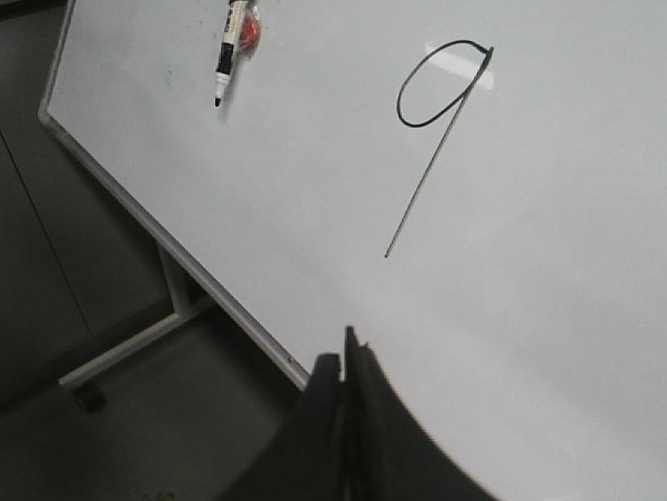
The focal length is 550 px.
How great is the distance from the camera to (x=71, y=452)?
120.0 centimetres

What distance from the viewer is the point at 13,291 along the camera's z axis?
1043 mm

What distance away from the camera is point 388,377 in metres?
0.445

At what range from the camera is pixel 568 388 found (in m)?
0.356

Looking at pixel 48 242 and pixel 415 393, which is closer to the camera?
pixel 415 393

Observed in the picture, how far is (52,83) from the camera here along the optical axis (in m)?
0.782

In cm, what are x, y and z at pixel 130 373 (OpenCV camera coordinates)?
(-49.3, 29.9, 134.4)

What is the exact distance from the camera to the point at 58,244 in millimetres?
1038

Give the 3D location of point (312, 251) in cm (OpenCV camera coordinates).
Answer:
(-1.9, 0.1, 49.1)

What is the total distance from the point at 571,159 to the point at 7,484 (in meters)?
1.263

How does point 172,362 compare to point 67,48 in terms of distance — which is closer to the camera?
point 67,48

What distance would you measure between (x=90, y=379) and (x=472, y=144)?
114.7 centimetres

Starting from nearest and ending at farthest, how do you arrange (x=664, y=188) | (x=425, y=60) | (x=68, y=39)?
1. (x=664, y=188)
2. (x=425, y=60)
3. (x=68, y=39)

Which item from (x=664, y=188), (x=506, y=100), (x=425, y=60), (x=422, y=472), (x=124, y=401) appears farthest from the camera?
(x=124, y=401)

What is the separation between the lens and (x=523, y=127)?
0.370m

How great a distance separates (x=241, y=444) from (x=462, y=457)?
914 millimetres

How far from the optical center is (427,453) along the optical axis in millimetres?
75

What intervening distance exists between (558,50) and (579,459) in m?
0.263

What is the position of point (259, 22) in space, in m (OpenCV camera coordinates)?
(-0.070, -0.215, 0.518)

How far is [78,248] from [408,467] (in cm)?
112.2

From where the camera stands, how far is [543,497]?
0.369m

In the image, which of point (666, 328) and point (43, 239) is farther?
point (43, 239)

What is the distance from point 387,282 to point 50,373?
1.084m
